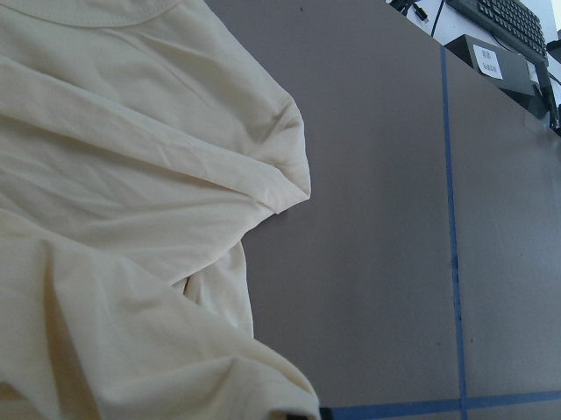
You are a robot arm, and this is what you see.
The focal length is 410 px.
Q: Which is the more faraway one, the spot at column 219, row 129 or the spot at column 187, row 257?
[A] the spot at column 219, row 129
[B] the spot at column 187, row 257
A: [A] the spot at column 219, row 129
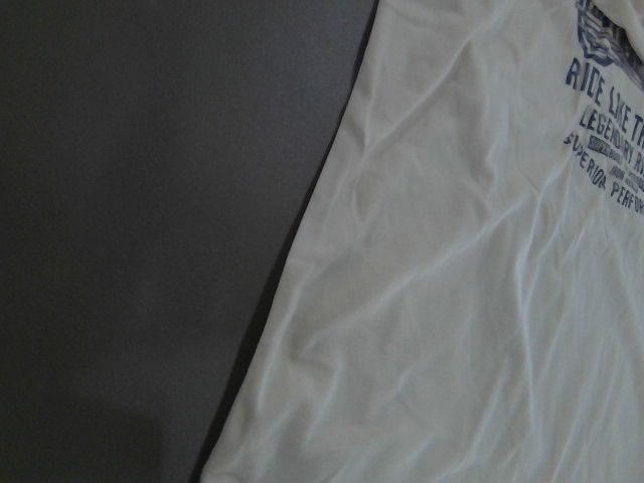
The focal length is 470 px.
Q: Which is the more faraway one, the spot at column 561, row 456 or the spot at column 56, row 179?
[A] the spot at column 56, row 179
[B] the spot at column 561, row 456
A: [B] the spot at column 561, row 456
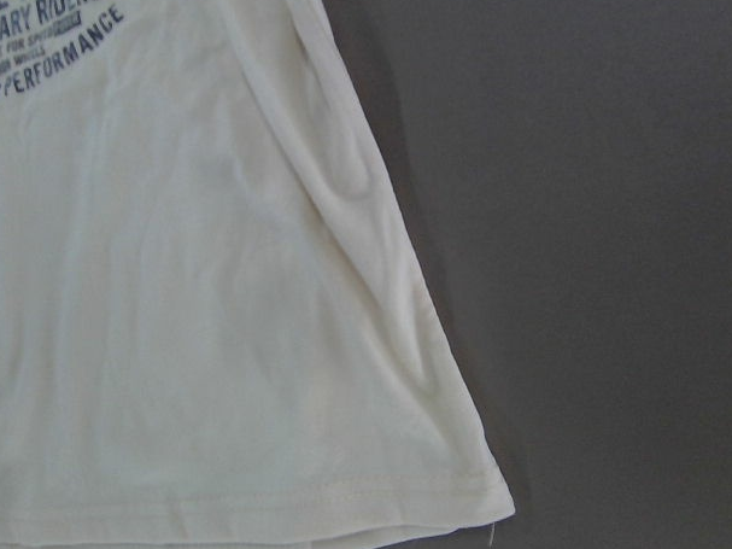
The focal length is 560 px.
Q: Which is the more faraway one, the spot at column 59, row 421 or the spot at column 407, row 449?
[A] the spot at column 59, row 421
[B] the spot at column 407, row 449
A: [A] the spot at column 59, row 421
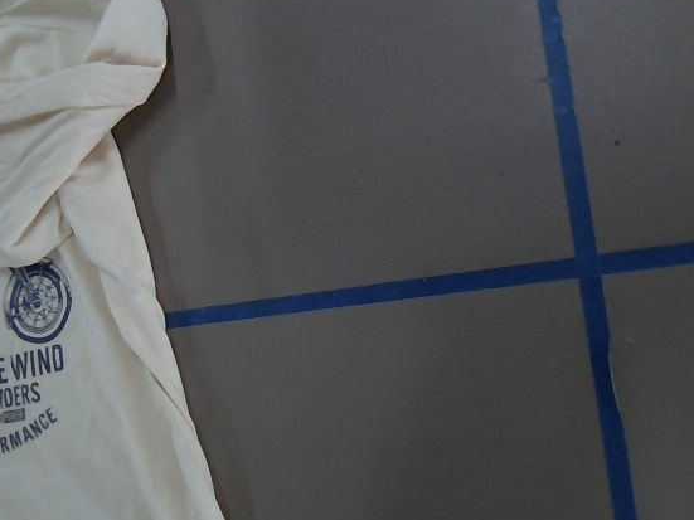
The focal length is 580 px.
Q: Which is the more faraway one, the spot at column 654, row 88 or the spot at column 207, row 372?
[A] the spot at column 654, row 88
[B] the spot at column 207, row 372
A: [B] the spot at column 207, row 372
